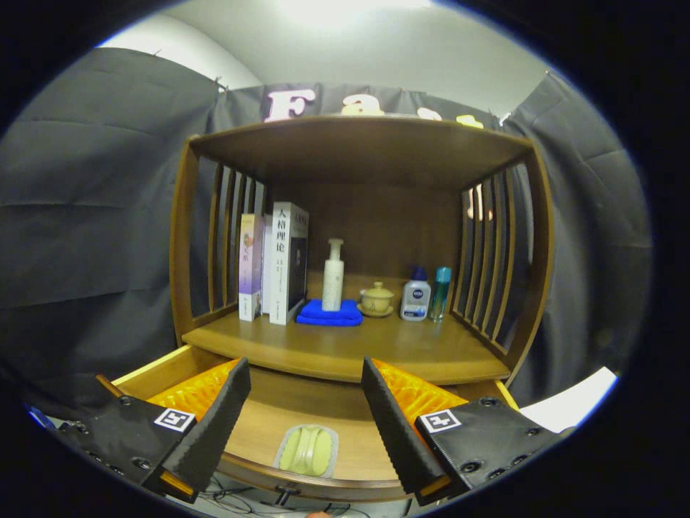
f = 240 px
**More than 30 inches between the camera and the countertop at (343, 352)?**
no

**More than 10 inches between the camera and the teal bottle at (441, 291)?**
yes

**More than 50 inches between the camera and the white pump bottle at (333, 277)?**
no

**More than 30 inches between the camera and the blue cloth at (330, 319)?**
no

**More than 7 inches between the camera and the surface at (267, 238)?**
yes

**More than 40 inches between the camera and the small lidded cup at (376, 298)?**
no

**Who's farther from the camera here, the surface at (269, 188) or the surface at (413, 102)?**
the surface at (413, 102)

